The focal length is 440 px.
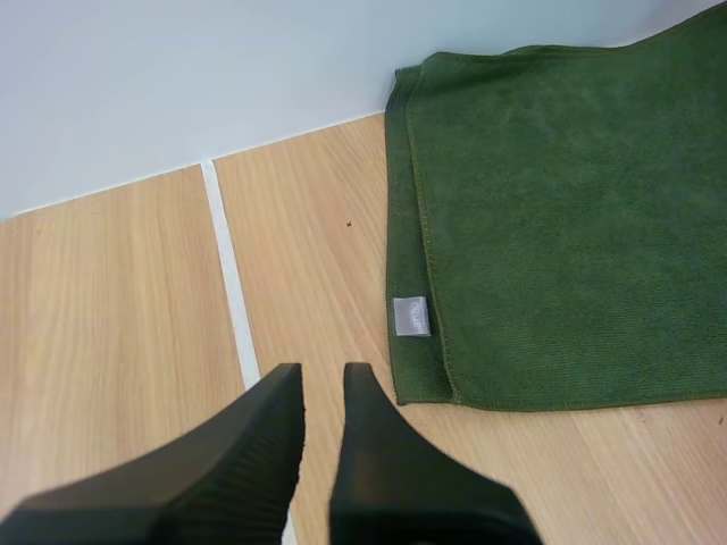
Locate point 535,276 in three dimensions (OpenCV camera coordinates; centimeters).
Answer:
(12.3, 0.5, 33.1)

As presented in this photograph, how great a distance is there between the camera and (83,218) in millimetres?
390

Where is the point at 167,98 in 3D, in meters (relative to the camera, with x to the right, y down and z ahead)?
(-0.162, -0.137, 0.348)

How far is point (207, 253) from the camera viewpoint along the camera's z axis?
0.365 m

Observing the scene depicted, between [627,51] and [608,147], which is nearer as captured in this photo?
[608,147]

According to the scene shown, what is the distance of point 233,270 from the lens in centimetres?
35.6

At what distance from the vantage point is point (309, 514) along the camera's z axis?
270mm

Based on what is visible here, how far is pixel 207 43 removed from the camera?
0.321 m

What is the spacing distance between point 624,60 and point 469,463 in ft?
1.376

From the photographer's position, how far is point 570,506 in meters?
0.262

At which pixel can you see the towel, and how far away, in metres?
[545,204], 0.360 metres

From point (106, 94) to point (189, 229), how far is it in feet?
0.385

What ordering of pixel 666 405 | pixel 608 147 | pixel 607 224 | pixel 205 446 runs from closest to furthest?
pixel 205 446
pixel 666 405
pixel 607 224
pixel 608 147

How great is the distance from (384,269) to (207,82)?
0.204 meters

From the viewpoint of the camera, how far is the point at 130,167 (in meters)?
0.393

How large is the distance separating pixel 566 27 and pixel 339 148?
0.802 feet

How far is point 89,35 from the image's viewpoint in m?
0.292

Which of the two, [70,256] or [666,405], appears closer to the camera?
[666,405]
